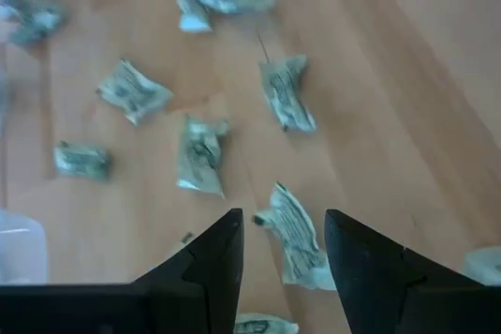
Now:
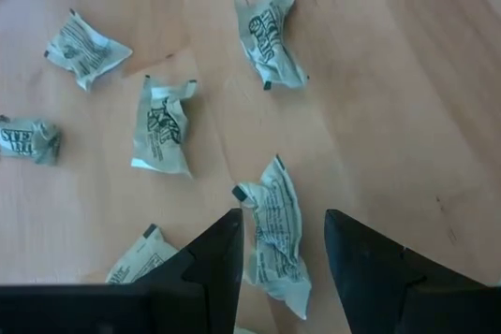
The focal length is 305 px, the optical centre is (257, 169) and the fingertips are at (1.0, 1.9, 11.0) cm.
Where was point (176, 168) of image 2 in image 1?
[213, 189]
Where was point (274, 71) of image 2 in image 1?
[291, 117]
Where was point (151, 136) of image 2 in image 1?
[191, 162]
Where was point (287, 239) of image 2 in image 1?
[306, 240]
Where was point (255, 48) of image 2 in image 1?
[275, 98]
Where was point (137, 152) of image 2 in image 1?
[180, 175]
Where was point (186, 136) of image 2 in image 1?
[220, 163]
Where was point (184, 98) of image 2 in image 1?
[219, 134]
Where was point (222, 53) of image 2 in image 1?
[248, 99]
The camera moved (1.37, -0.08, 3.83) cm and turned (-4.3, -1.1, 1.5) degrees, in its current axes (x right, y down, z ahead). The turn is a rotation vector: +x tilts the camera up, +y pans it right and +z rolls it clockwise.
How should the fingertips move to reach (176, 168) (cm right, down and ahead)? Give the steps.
Match in image 1: (213, 189)
Lens distortion: small
Without the rotation = (213, 189) rotated by (4.3, 1.1, -1.5) degrees = (219, 167)
Parallax in x = 219 - 176 = 43 px
Pixels from centre = 219 - 257 = -38 px
Depth = (focal length * move right - pixels from centre * move ahead) / parallax = (305 * 1.37 - (-38) * 3.83) / 43 = (417.85 - (-145.54)) / 43 = 563.39 / 43 = 13.1 cm
Right of the camera = (x - centre x) * depth / focal length = (176 - 257) * 13.1 / 305 = -3.5 cm
Down from the camera = (y - centre y) * depth / focal length = (168 - 169) * 13.1 / 305 = 0.0 cm
From the fingertips = (right, down, depth) - fingertips = (-3.5, 0.0, 13.1) - (1.0, 1.9, 11.0) = (-4.5, -1.9, 2.1) cm
Between the fingers? no
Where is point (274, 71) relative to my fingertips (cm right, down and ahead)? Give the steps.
Match in image 1: (291, 117)
Lens distortion: small
Without the rotation = (291, 117) rotated by (4.3, 1.1, -1.5) degrees = (296, 92)
Parallax in x = 296 - 274 = 22 px
Pixels from centre = 296 - 257 = 39 px
Depth = (focal length * move right - pixels from centre * move ahead) / parallax = (305 * 1.37 - 39 * 3.83) / 22 = (417.85 - 149.37) / 22 = 268.48 / 22 = 12.2 cm
Right of the camera = (x - centre x) * depth / focal length = (274 - 257) * 12.2 / 305 = 0.7 cm
Down from the camera = (y - centre y) * depth / focal length = (71 - 169) * 12.2 / 305 = -3.9 cm
From the fingertips = (right, down, depth) - fingertips = (0.7, -3.9, 12.2) - (1.0, 1.9, 11.0) = (-0.3, -5.8, 1.2) cm
Between the fingers? no
